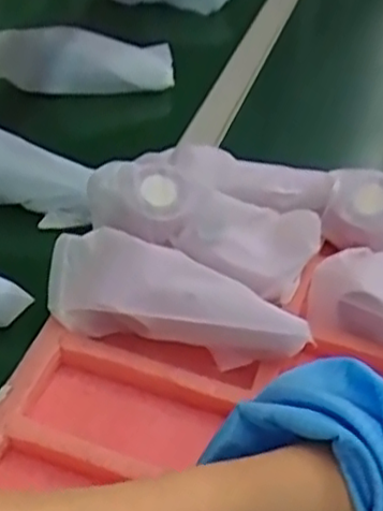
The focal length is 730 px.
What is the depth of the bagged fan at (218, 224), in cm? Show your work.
Edge pixels: (87, 185), (308, 262)
Real span ≈ 18.9 cm
Span in the image = √((308 - 87)² + (262 - 185)²) = 234 px
Depth = focal length · real span / span in the image = 730 · 18.9 / 234 = 59.0 cm
